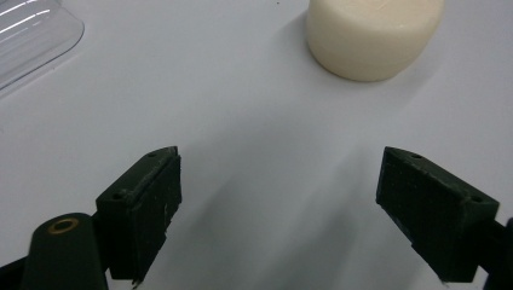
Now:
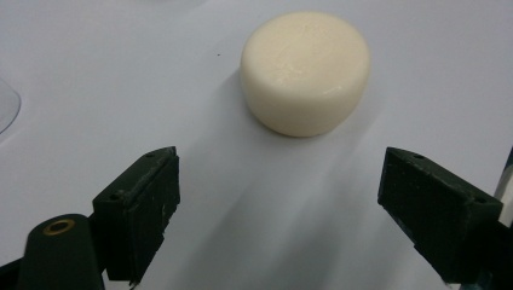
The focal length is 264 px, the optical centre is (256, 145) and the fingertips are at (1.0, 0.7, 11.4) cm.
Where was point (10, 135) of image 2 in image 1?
[71, 57]
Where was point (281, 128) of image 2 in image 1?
[341, 68]
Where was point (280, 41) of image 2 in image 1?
out of view
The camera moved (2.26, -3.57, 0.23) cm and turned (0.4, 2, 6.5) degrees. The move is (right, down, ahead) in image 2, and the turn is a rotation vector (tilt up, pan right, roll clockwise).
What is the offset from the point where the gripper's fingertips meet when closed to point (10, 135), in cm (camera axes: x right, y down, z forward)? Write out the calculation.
Match in image 1: (71, 57)
Lens distortion: small
Corrected for the turn = (71, 57) rotated by (-0.4, -2, -6.5) degrees = (48, 79)
Shift in y = 79 − 135 = -56 px
Pixels from centre = 79 − 145 = -66 px
Depth = (focal length × move down − pixels from centre × move ahead) / shift = (264 × (-3.57) − (-66) × 0.23) / (-56) = (-942.48 − (-15.18)) / (-56) = -927.3 / (-56) = 16.6 cm
Right of the camera ≈ -15.7 cm
Down from the camera ≈ -0.6 cm
Offset = (right, down, depth) − fingertips = (-15.7, -0.6, 16.6) − (1.0, 0.7, 11.4) = (-16.7, -1.3, 5.2) cm
Between the fingers? no
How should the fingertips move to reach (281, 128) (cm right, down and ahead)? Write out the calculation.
Match in image 1: (341, 68)
Lens distortion: small
Corrected for the turn = (341, 68) rotated by (-0.4, -2, -6.5) degrees = (322, 62)
Shift in y = 62 − 128 = -66 px
Pixels from centre = 62 − 145 = -83 px
Depth = (focal length × move down − pixels from centre × move ahead) / shift = (264 × (-3.57) − (-83) × 0.23) / (-66) = (-942.48 − (-19.09)) / (-66) = -923.39 / (-66) = 14.0 cm
Right of the camera = (x − centre x) × depth / focal length = (281 − 256) × 14.0 / 264 = 1.3 cm
Down from the camera = (y − centre y) × depth / focal length = (128 − 145) × 14.0 / 264 = -0.9 cm
Offset = (right, down, depth) − fingertips = (1.3, -0.9, 14.0) − (1.0, 0.7, 11.4) = (0.3, -1.6, 2.6) cm
Between the fingers? no
